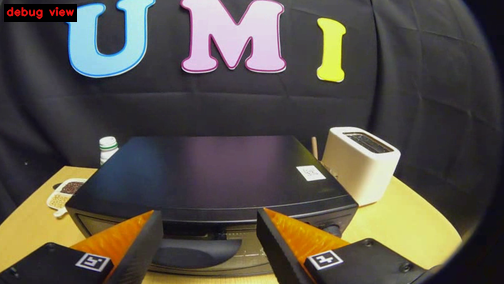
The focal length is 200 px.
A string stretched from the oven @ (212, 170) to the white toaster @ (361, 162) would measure 33.8 cm.
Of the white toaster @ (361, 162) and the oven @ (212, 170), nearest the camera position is the oven.
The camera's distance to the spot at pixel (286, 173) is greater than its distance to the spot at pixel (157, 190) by 5.4 cm.
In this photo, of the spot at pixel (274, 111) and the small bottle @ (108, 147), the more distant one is the spot at pixel (274, 111).
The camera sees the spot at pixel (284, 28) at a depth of 62.2 cm.
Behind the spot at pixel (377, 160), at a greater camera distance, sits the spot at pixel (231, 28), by 19.5 cm.
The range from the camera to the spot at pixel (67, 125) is 48.4 cm.
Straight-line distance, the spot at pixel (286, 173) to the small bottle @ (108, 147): 32.3 cm.
